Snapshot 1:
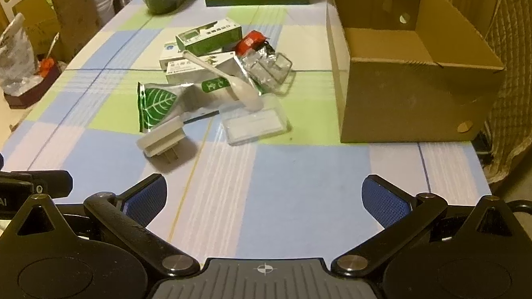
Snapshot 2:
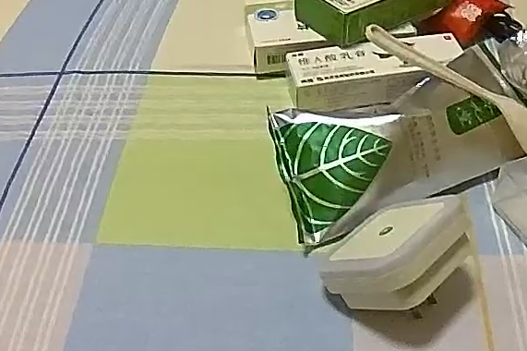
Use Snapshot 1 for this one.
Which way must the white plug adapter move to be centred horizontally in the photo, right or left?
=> right
